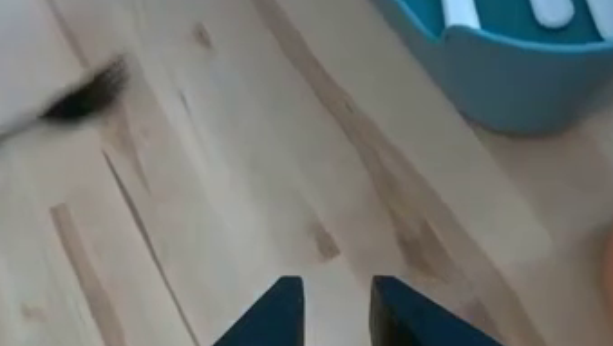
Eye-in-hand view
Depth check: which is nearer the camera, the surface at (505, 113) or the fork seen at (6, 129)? the surface at (505, 113)
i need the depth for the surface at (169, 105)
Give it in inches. around 13.4 inches
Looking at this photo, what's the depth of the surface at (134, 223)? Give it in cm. around 32.2 centimeters
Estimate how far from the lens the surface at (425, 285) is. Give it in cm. around 28.1 centimeters
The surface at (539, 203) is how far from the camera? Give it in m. around 0.282 meters
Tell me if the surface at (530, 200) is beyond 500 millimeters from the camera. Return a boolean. false
